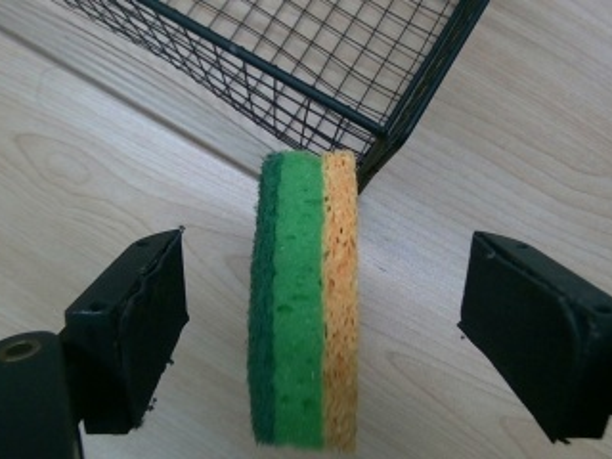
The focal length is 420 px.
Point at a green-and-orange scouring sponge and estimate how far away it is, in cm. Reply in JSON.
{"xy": [305, 312], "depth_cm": 9.9}
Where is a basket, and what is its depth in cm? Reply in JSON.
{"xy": [326, 67], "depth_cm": 21.5}
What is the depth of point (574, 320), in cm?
6.7
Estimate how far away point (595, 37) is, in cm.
21.7
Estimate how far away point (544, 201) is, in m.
0.205
